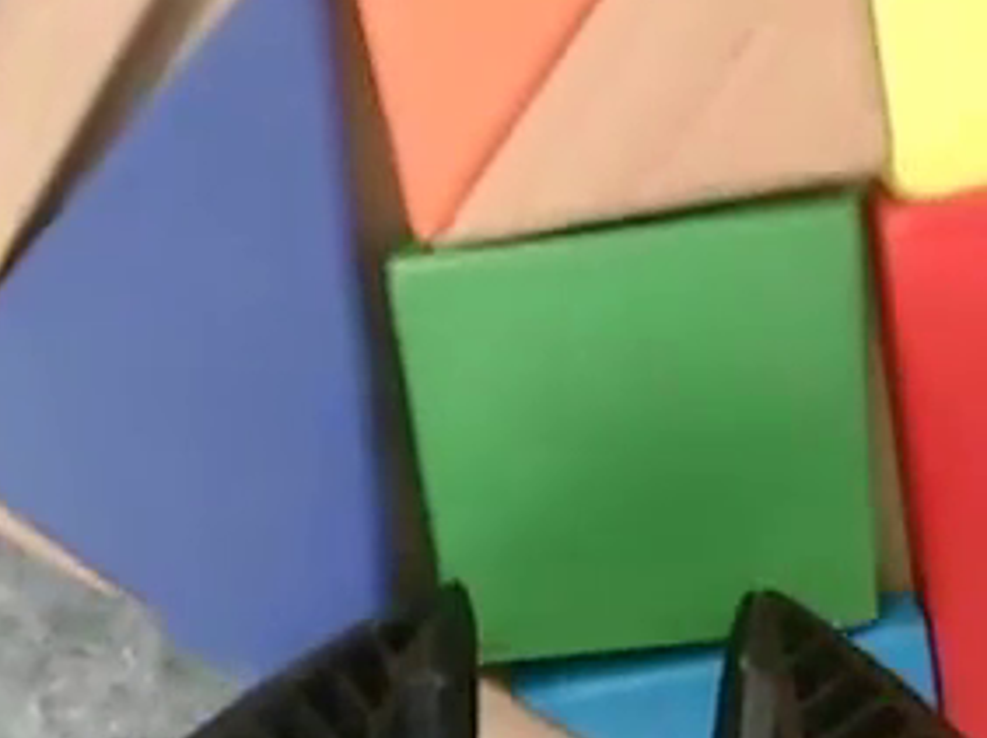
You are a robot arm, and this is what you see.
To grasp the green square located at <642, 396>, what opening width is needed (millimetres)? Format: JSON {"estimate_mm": 36}
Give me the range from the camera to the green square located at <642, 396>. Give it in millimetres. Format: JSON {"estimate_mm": 124}
